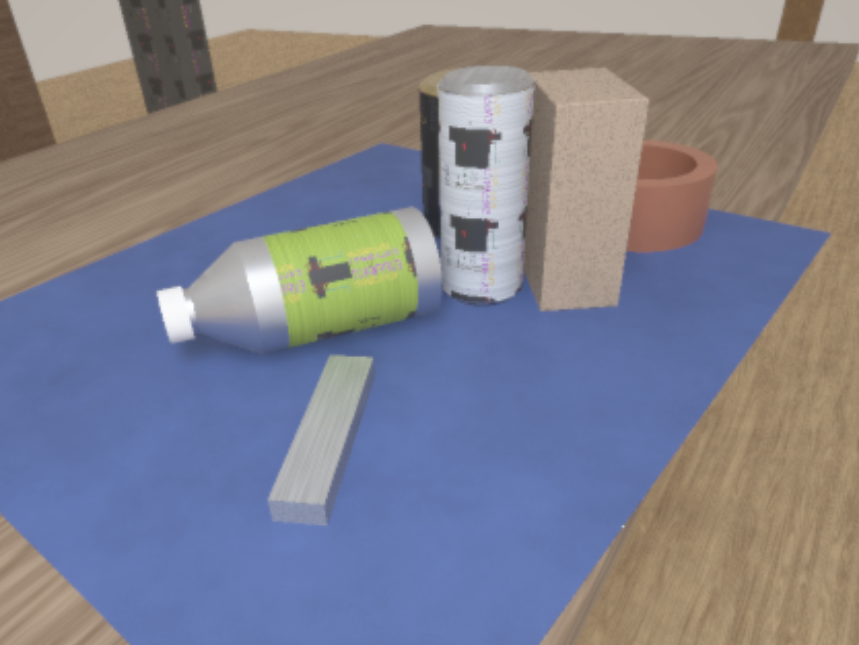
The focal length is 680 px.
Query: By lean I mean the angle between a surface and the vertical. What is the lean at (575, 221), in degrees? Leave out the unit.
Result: 0
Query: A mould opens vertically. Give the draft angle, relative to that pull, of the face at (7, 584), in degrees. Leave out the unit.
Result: 90
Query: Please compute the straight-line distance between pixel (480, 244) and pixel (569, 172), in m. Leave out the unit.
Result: 0.064
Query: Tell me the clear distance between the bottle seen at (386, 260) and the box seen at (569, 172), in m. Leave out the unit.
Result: 0.064
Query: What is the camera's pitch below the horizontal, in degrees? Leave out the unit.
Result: 31
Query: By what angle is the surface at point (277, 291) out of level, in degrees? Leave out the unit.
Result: 61
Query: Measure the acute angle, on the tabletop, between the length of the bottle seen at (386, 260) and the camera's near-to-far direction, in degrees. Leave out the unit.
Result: 68
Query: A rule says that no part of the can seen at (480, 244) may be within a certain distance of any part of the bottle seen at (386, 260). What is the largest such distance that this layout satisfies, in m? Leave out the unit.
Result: 0.018
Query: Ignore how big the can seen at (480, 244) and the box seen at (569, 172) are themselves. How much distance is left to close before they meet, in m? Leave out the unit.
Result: 0.005
